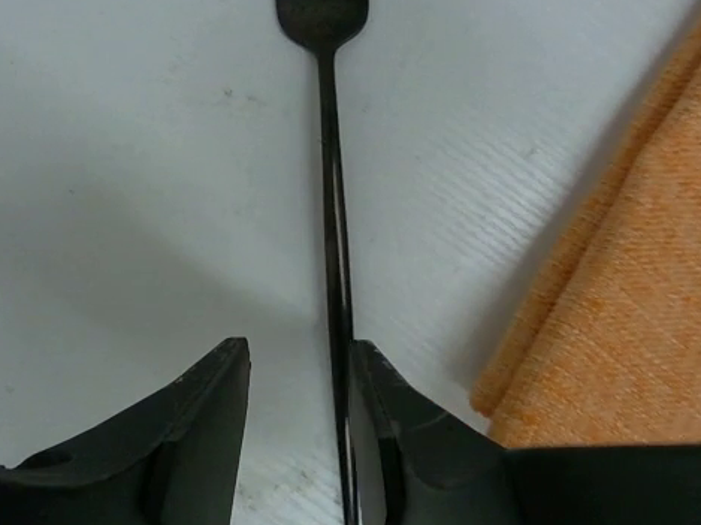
3D dist the spot at column 473, row 123 to the spot at column 195, row 302:
3.8in
distance from camera to the black fork near column 329, row 145:
6.6in
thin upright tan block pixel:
no thin upright tan block in view
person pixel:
not in this picture
